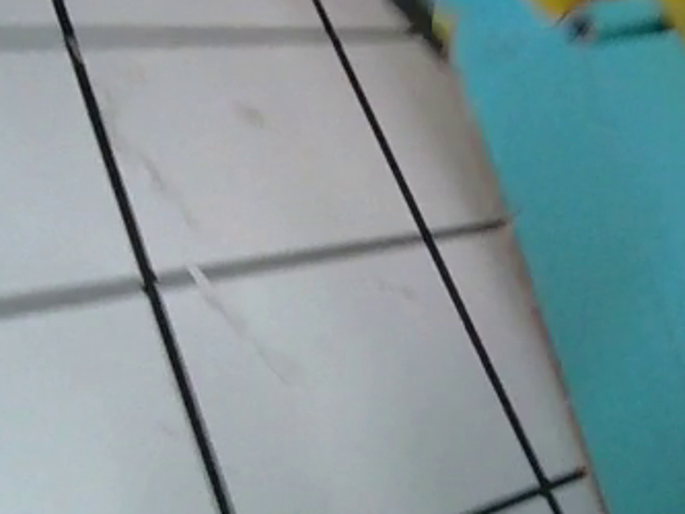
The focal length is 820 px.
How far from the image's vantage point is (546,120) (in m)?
0.125

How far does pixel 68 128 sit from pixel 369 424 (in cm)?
13.6

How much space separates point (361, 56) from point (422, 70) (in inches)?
1.08

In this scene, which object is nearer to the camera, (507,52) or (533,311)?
(507,52)

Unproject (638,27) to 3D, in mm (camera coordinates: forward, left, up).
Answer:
(138, -52, 40)

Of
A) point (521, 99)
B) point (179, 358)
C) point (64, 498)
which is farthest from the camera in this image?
point (179, 358)

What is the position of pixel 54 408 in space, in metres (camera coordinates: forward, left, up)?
(0.229, 0.076, -0.041)

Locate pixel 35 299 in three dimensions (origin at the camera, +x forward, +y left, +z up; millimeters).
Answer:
(244, 86, -12)

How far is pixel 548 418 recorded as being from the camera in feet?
0.897

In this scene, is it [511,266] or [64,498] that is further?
[511,266]

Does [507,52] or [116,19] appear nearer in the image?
[507,52]

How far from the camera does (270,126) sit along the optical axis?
307mm

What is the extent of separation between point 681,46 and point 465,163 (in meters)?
0.186

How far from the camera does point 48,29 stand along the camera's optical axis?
11.77 inches

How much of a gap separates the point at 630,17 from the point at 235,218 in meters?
0.169

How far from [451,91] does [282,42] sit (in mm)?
72

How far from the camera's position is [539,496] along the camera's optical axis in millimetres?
256

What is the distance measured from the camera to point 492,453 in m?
0.259

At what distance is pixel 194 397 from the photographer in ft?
0.793

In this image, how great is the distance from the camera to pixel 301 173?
0.981 feet

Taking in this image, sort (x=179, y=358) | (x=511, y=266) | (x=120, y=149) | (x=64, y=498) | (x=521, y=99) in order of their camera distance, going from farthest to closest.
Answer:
(x=511, y=266)
(x=120, y=149)
(x=179, y=358)
(x=64, y=498)
(x=521, y=99)

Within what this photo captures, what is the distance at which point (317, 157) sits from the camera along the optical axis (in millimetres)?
306

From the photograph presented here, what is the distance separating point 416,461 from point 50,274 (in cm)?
12.2
